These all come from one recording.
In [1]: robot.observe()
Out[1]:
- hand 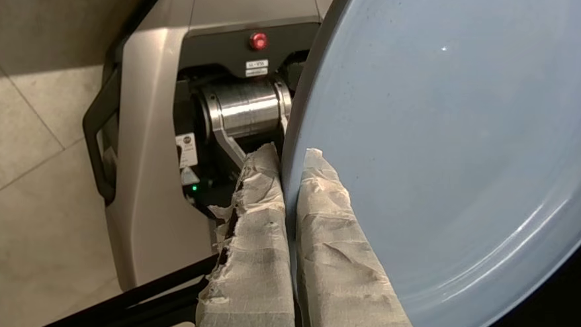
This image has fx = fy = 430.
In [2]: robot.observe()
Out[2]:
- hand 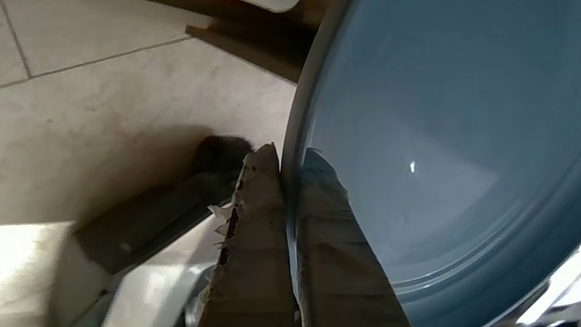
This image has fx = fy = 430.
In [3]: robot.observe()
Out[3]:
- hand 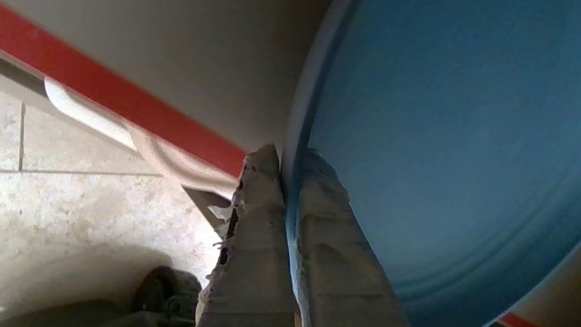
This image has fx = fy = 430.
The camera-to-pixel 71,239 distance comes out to 24.2 in.
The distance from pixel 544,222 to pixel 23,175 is 22.8 in.
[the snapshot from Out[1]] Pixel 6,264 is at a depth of 33.0 in.
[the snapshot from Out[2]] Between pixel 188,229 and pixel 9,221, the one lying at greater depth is pixel 9,221.
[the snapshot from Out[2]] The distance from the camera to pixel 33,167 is 22.2 in.
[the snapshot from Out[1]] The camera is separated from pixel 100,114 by 25.3 in.
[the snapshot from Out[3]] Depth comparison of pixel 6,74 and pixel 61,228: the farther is pixel 61,228.
